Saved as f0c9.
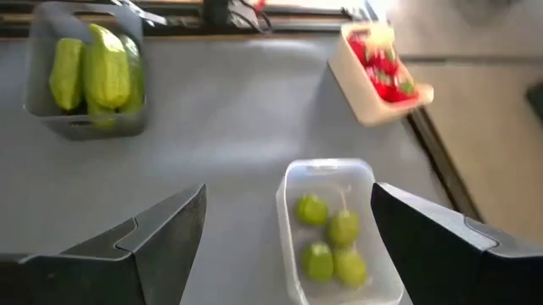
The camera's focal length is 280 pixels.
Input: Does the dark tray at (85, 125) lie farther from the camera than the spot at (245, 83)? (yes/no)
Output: no
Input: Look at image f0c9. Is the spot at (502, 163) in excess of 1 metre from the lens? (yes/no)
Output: yes
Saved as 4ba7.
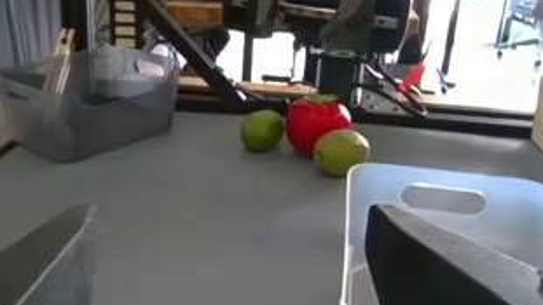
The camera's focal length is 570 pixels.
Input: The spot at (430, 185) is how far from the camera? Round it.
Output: 0.4 metres
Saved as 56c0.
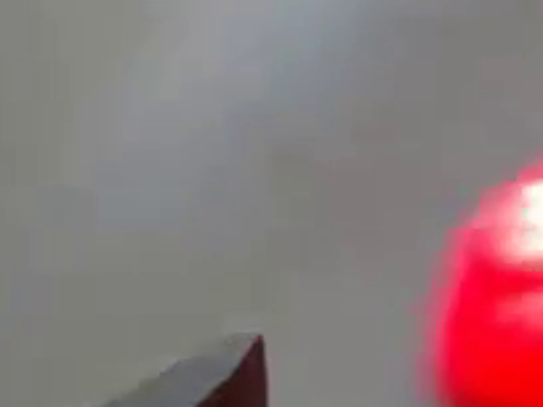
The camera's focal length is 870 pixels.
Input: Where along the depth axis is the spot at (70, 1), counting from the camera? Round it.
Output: 0.3 metres
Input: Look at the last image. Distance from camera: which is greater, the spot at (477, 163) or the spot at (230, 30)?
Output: the spot at (230, 30)
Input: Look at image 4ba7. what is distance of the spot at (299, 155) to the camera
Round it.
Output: 0.7 metres
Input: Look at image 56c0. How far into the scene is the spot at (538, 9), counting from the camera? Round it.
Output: 0.2 metres
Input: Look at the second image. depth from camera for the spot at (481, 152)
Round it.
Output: 0.7 metres
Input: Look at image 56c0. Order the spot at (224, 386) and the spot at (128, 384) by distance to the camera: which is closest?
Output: the spot at (224, 386)
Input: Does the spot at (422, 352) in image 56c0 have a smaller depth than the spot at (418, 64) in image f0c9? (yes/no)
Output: yes
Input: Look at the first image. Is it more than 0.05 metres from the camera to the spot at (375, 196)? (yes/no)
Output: yes
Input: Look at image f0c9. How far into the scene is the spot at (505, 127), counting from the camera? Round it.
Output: 2.1 metres
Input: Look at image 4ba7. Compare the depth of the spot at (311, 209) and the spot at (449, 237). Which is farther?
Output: the spot at (311, 209)
